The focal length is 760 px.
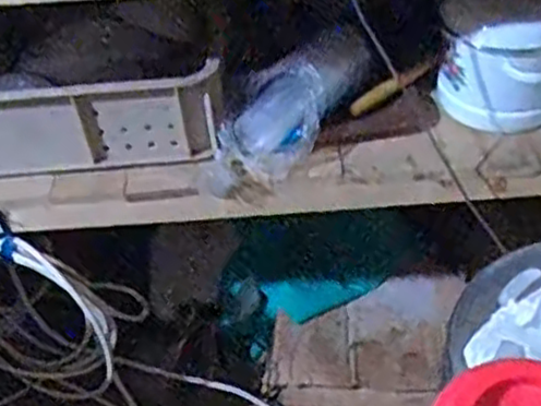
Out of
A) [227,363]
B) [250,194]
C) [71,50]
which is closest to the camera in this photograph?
[71,50]

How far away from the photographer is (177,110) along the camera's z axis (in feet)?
3.497

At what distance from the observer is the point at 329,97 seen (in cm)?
112.5

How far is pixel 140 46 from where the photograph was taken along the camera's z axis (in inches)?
38.85

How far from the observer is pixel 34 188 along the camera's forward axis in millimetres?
1094

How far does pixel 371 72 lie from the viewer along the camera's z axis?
1.116m

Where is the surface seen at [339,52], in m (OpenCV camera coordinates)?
(0.100, -0.217, 1.098)

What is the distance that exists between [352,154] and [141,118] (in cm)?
30.5

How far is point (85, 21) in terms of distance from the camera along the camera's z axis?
0.929 meters

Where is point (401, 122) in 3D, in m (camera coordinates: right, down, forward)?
(0.200, -0.122, 1.147)

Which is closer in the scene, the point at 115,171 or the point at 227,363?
the point at 115,171

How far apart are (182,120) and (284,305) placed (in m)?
0.532

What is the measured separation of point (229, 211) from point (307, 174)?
0.419 feet

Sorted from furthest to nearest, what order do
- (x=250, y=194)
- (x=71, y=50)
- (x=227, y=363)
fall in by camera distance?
1. (x=227, y=363)
2. (x=250, y=194)
3. (x=71, y=50)

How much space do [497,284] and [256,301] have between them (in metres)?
0.651

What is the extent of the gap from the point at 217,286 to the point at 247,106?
0.437 meters

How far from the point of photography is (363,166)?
3.556ft

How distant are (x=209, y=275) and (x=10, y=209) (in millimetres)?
418

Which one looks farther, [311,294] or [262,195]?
[311,294]

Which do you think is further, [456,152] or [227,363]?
[227,363]

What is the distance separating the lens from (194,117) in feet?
3.547

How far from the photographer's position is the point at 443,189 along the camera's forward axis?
107.9 centimetres

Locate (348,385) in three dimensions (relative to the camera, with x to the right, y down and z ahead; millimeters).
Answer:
(138, 322, 1337)
